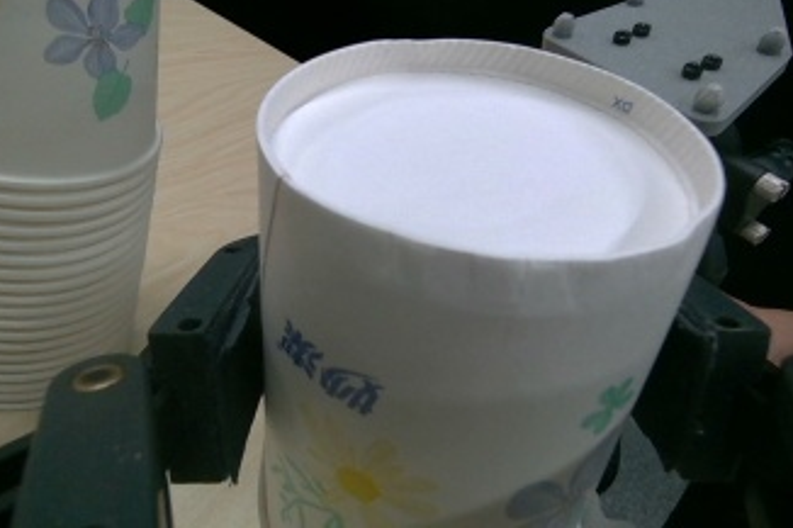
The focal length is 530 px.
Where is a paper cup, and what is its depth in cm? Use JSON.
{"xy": [448, 305], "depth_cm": 5.1}
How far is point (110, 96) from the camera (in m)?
0.138
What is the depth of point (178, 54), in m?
0.472
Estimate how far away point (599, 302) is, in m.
0.052
